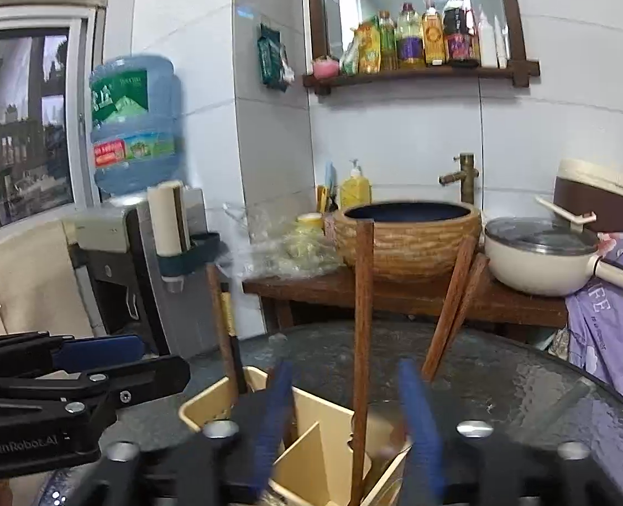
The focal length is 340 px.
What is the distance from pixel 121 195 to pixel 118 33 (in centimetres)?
66.1

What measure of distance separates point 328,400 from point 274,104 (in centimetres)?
87.0

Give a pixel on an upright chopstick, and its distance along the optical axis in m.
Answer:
(362, 339), 0.147 m

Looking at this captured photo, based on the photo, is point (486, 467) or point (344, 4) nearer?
point (486, 467)

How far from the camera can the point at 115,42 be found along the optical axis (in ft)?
2.95

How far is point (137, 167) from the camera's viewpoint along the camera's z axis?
2.631 ft

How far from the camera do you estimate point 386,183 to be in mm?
1111

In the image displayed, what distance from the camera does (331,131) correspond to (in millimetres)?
1147

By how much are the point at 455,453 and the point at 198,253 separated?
2.781ft

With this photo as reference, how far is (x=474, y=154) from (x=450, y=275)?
15.68 inches

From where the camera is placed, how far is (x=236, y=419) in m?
0.08

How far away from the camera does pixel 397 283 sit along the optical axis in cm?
76.0

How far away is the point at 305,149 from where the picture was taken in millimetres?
1164

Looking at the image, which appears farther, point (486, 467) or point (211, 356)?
point (211, 356)

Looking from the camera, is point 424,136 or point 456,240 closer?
point 456,240

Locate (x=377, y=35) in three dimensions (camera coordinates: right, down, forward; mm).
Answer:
(185, -685, 890)

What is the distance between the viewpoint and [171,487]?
57 millimetres

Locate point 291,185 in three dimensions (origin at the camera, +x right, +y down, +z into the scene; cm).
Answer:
(-6.7, -21.9, 109.8)
